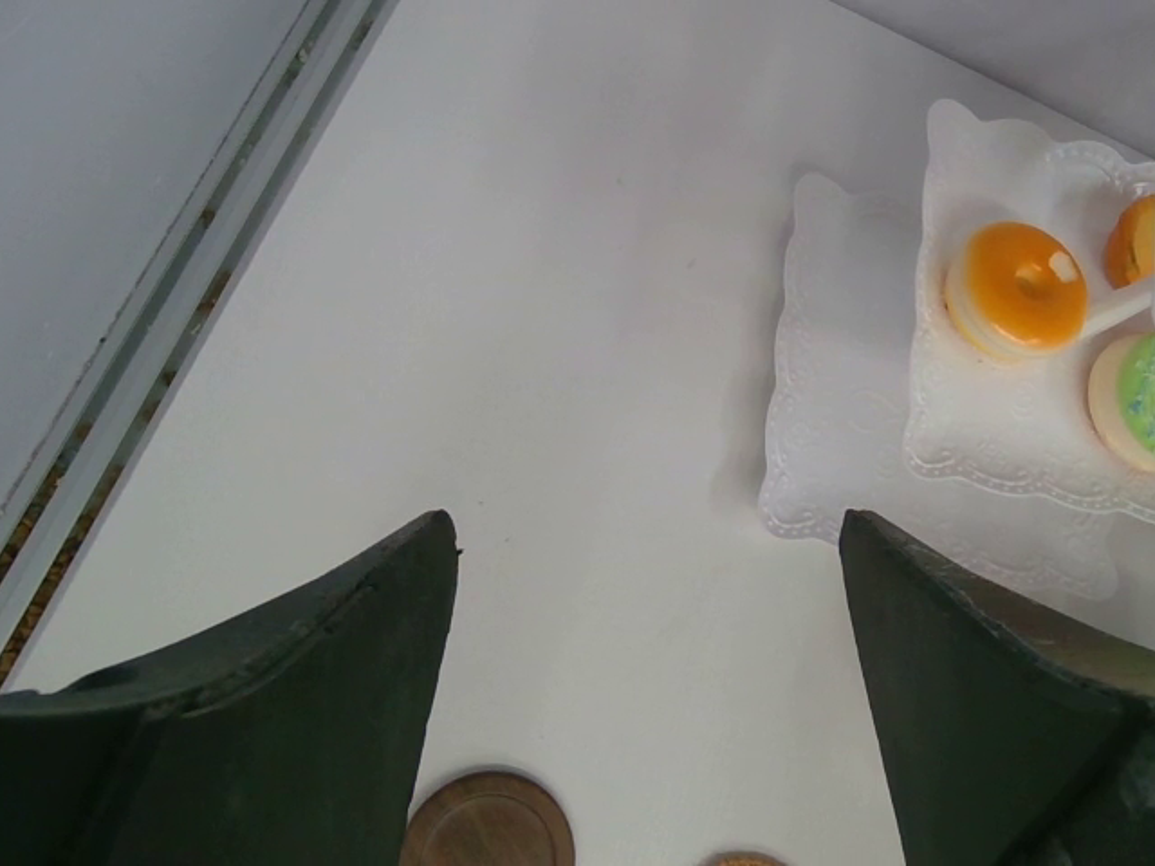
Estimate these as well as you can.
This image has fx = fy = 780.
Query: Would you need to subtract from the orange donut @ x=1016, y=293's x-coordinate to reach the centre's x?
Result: yes
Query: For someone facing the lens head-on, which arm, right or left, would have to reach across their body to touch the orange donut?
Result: right
